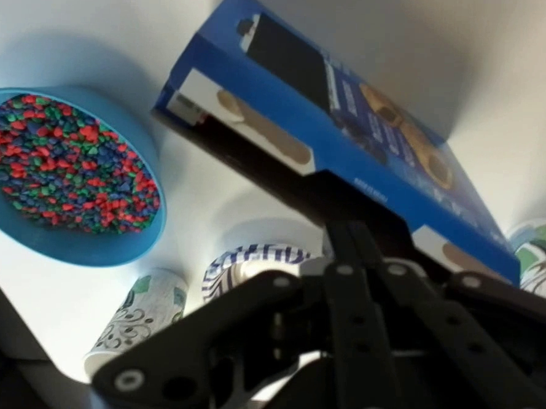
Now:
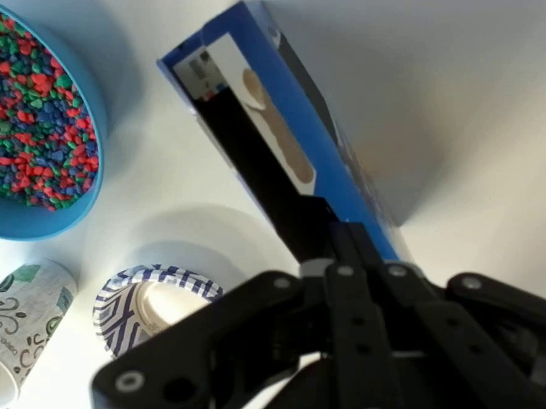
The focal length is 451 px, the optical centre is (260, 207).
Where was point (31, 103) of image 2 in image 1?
[89, 152]
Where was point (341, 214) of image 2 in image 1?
[349, 177]
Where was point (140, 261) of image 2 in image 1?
[226, 248]
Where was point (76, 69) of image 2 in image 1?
[108, 112]
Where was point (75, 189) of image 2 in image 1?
[149, 209]
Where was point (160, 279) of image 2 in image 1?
[246, 258]
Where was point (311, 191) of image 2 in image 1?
[313, 169]
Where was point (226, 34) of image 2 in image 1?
[192, 70]
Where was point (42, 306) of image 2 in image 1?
[163, 308]
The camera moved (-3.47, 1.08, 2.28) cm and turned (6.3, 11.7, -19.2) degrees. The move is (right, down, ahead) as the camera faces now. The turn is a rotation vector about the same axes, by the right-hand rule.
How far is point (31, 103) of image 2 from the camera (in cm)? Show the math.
Same point in image 1: (89, 152)
Lens distortion: small
Corrected for the turn = (89, 152) rotated by (-6.3, -11.7, 19.2) degrees = (1, 124)
Shift in x = 1 - 31 = -30 px
Pixels from centre = 1 - 260 = -259 px
Depth = (focal length * move right - pixels from centre * move ahead) / shift = (451 * (-3.47) - (-259) * 2.28) / (-30) = (-1564.97 - (-590.52)) / (-30) = -974.45 / (-30) = 32.5 cm
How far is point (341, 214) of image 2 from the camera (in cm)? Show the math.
Same point in image 1: (349, 177)
Lens distortion: small
Corrected for the turn = (349, 177) rotated by (-6.3, -11.7, 19.2) degrees = (254, 241)
Shift in x = 254 - 341 = -87 px
Pixels from centre = 254 - 260 = -6 px
Depth = (focal length * move right - pixels from centre * move ahead) / shift = (451 * (-3.47) - (-6) * 2.28) / (-87) = (-1564.97 - (-13.68)) / (-87) = -1551.29 / (-87) = 17.8 cm
